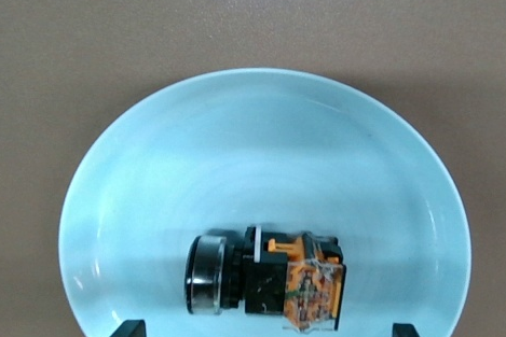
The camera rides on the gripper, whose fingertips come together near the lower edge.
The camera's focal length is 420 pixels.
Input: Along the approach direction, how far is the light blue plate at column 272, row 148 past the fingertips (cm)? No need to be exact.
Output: 3 centimeters
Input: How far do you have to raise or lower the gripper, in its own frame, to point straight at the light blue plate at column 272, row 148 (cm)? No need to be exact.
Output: up by 7 centimeters
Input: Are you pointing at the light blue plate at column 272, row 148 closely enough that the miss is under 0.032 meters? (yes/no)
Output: no
